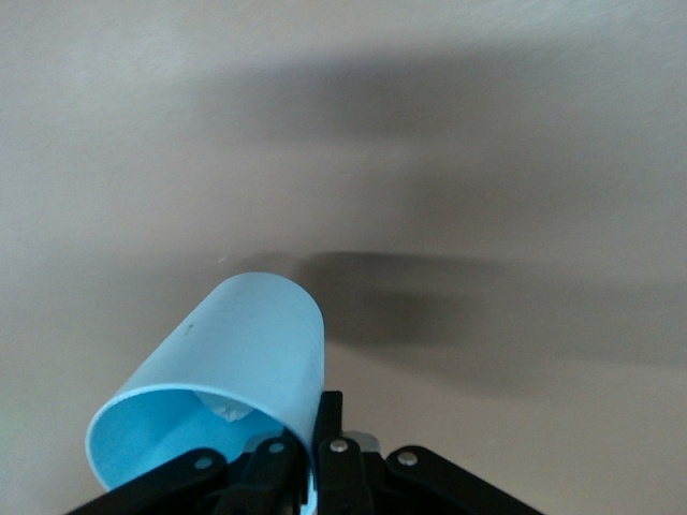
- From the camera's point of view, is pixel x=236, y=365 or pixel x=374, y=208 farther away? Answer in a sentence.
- Pixel x=374, y=208 is further.
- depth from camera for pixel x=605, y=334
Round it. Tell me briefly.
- 18 cm, roughly.
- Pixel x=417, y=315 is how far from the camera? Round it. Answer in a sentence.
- I'd estimate 21 cm.
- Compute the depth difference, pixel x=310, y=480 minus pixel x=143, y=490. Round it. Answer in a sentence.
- Pixel x=310, y=480 sits 3 cm further back.
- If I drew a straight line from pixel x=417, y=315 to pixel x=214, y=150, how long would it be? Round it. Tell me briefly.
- Looks like 13 cm.
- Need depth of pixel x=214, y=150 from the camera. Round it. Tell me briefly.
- Depth: 20 cm.
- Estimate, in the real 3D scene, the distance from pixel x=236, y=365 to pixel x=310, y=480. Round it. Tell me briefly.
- roughly 4 cm
